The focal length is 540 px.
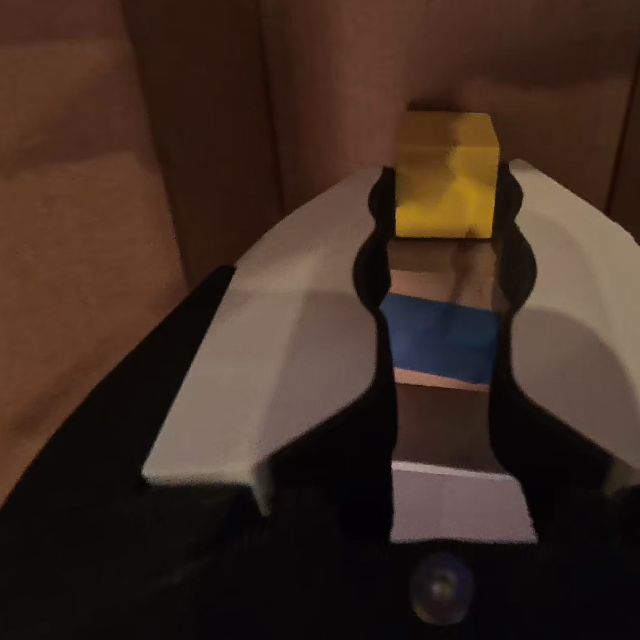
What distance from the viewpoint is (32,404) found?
0.138 m

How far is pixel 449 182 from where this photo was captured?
4.80 inches

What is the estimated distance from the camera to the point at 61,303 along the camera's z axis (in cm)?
12.6

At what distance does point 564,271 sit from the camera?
84mm

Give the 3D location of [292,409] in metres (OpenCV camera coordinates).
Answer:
(-0.002, 0.010, 0.075)

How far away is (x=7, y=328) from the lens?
12.5 centimetres

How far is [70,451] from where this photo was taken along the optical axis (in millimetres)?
78

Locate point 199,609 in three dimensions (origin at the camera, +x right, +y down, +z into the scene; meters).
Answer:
(-0.009, 0.024, 0.057)

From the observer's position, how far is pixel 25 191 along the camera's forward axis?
10.9 centimetres

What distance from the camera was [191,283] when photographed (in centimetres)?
13.6

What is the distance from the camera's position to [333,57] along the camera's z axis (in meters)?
0.138
